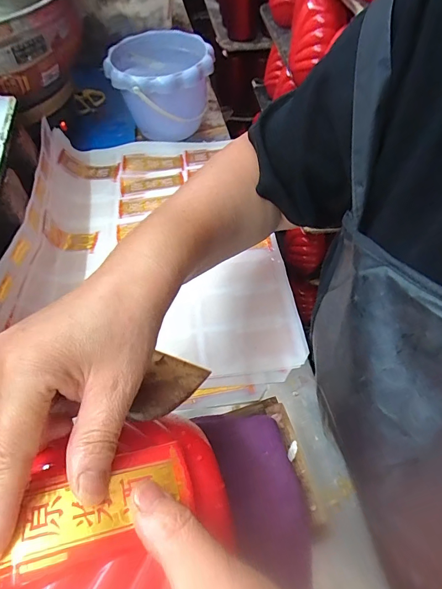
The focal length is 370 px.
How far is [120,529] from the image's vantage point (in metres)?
0.177

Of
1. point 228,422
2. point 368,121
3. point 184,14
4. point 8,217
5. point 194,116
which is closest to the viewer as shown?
point 368,121

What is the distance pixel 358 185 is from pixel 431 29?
8.1 cm

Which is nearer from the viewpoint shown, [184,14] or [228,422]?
[228,422]

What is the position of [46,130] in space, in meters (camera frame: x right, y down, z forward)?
(-0.242, -0.227, 0.510)

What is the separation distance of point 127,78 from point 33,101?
0.436 feet

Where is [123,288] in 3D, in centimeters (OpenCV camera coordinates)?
(-5.4, -0.3, 20.3)

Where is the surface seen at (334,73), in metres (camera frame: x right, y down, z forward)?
(0.073, -0.141, 0.236)

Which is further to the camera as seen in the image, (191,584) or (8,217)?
(8,217)

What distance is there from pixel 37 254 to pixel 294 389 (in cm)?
32.5

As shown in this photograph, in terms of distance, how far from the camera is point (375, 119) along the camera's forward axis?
213mm

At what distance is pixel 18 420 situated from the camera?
16.7cm

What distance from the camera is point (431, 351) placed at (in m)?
0.196

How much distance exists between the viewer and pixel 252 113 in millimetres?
1369

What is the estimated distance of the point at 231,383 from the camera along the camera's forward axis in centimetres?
37.0

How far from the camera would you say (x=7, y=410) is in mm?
166

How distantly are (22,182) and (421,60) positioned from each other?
15.49 inches

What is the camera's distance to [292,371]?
0.377 metres

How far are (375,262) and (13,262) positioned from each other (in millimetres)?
358

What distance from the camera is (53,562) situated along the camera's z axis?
16.5 cm

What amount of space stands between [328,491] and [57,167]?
1.686 ft

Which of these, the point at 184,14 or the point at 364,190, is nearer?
the point at 364,190

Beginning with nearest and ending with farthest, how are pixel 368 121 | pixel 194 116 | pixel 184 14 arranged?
pixel 368 121, pixel 194 116, pixel 184 14
